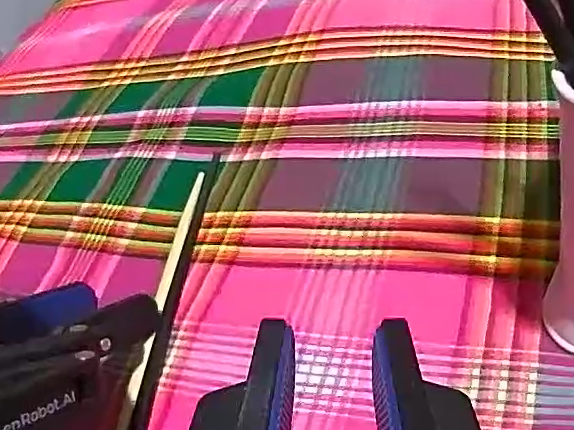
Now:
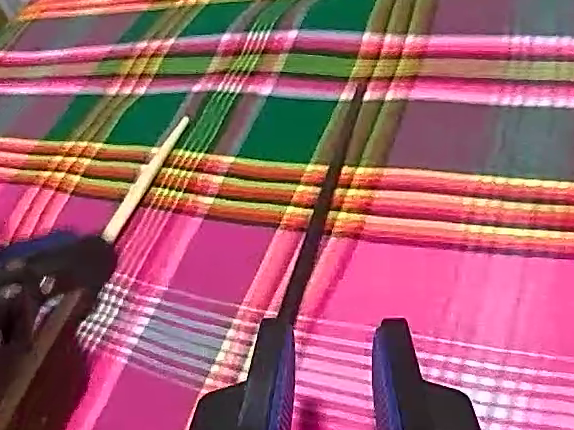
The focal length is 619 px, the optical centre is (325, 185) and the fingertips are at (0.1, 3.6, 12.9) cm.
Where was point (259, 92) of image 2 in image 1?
[165, 157]
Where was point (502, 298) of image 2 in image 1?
[334, 300]
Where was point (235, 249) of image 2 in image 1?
[145, 277]
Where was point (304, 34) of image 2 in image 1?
[202, 109]
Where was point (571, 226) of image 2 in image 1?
[391, 245]
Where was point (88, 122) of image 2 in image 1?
[32, 184]
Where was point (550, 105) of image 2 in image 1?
[386, 156]
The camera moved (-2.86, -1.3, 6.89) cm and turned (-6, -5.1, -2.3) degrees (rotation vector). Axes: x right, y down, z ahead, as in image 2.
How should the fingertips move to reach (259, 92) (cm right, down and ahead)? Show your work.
Match in image 1: (165, 157)
Lens distortion: too large to triangulate
Depth ≈ 27.2 cm
Right of the camera = (x - centre x) × depth / focal length = (259 - 325) × 27.2 / 619 = -2.9 cm
Down from the camera = (y - centre y) × depth / focal length = (92 - 185) × 27.2 / 619 = -4.1 cm
Offset = (right, down, depth) - fingertips = (-2.9, -4.1, 27.2) - (0.1, 3.6, 12.9) = (-3.0, -7.7, 14.3) cm
Would the fingertips close on that exact spot? no
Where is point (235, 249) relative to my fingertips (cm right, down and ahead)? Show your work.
Match in image 1: (145, 277)
Lens distortion: too large to triangulate
Depth ≈ 22.0 cm
Right of the camera = (x - centre x) × depth / focal length = (235 - 325) × 22.0 / 619 = -3.2 cm
Down from the camera = (y - centre y) × depth / focal length = (249 - 185) × 22.0 / 619 = 2.3 cm
Offset = (right, down, depth) - fingertips = (-3.2, 2.3, 22.0) - (0.1, 3.6, 12.9) = (-3.3, -1.3, 9.1) cm
Would the fingertips close on that exact spot? no
